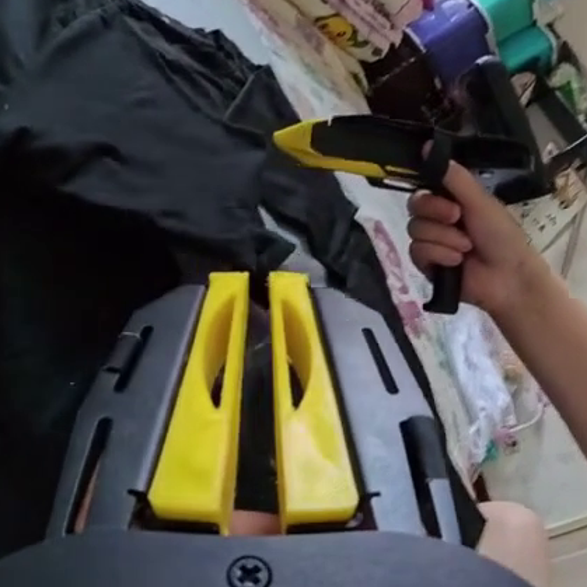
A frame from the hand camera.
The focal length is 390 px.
Find the depth of the spot at pixel <547, 451>.
(A) 464.7 centimetres
(B) 240.1 centimetres
(C) 64.1 centimetres
(D) 124.1 centimetres
Answer: (B)
How much extra depth does the spot at pixel <363, 73> have over the spot at pixel <418, 331>?
(A) 199.3 centimetres
(B) 97.9 centimetres
Answer: (B)
Compare the depth of the spot at pixel <314, 495> and the spot at pixel <456, 185>. Which is farther?
(A) the spot at pixel <456, 185>
(B) the spot at pixel <314, 495>
Answer: (A)
Which of the spot at pixel <367, 60> or the spot at pixel <175, 434> is the shorter distance from the camera?
(A) the spot at pixel <367, 60>
(B) the spot at pixel <175, 434>
Answer: (B)
Distance from the spot at pixel <367, 60> to the spot at pixel <418, 331>?
(A) 280.0 centimetres
(B) 152.1 centimetres
Answer: (B)
